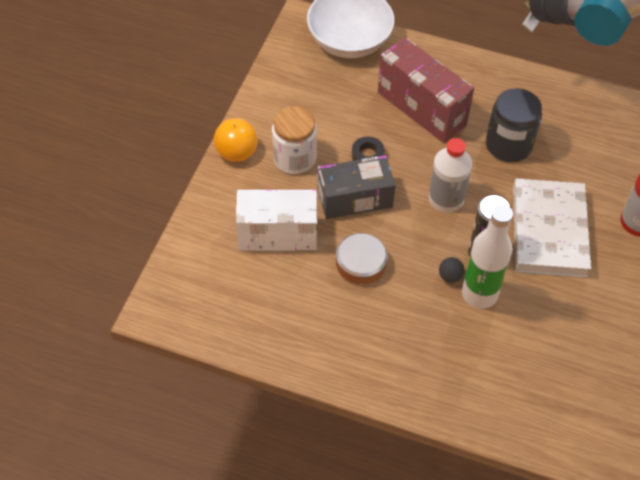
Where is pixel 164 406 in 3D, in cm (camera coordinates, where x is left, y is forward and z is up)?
(33.8, 227.6, -36.2)

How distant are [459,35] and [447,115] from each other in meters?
1.129

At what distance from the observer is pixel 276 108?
1.940m

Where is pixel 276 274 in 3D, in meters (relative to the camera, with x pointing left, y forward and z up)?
(0.072, 1.742, -0.057)

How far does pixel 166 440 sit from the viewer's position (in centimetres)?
223.3

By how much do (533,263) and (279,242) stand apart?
42.2 cm

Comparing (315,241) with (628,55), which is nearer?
(315,241)

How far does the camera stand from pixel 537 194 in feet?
5.920

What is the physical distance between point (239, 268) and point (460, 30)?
1.419 m

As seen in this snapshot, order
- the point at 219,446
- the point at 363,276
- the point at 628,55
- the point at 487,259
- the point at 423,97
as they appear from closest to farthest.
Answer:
the point at 487,259 < the point at 363,276 < the point at 423,97 < the point at 219,446 < the point at 628,55

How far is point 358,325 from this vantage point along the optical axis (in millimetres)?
1691

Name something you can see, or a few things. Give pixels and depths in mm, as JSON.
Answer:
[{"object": "bowl", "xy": [350, 26], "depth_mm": 2051}, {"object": "bottle", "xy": [489, 260], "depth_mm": 1593}]

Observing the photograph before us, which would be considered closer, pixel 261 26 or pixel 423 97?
pixel 423 97

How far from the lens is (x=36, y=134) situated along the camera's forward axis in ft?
8.816

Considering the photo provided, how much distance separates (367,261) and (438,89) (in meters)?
0.345

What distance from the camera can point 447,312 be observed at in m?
1.706

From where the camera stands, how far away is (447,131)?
6.142 feet

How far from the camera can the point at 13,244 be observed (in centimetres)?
250.2
